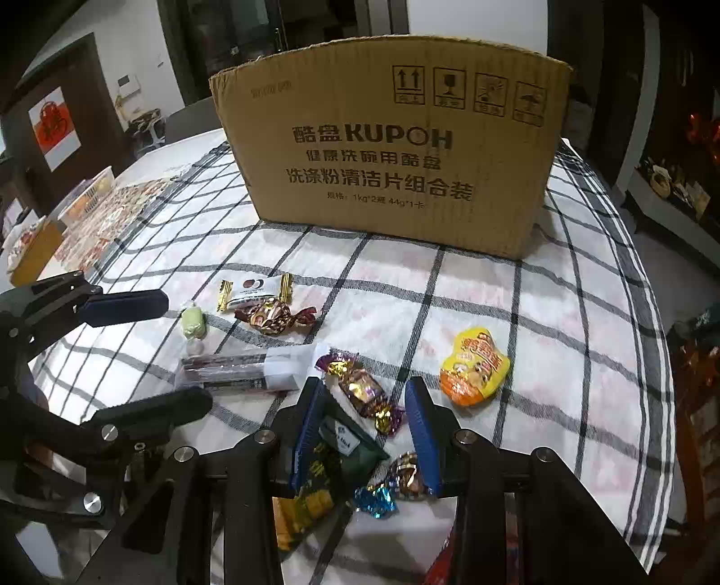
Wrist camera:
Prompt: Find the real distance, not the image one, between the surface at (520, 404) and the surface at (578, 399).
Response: 0.043 meters

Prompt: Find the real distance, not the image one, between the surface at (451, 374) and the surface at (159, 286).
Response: 0.267 meters

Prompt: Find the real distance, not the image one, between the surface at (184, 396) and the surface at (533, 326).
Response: 0.193 meters

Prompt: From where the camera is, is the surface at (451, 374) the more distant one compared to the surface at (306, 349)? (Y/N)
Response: N

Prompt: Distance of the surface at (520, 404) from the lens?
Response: 0.130 meters

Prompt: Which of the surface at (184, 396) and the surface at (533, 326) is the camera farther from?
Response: the surface at (533, 326)

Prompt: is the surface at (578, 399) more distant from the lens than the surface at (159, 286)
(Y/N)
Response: N

